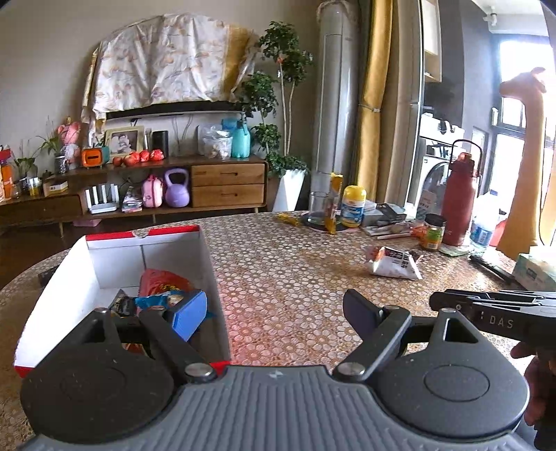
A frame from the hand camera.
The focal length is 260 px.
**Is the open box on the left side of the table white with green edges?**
No, the open box is white with red edges.

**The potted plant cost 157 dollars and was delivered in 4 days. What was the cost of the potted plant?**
157 dollars

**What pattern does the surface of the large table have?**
A mottled, speckled pattern

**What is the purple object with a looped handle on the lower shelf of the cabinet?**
It is a kettlebell.

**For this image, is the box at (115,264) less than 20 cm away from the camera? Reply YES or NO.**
NO

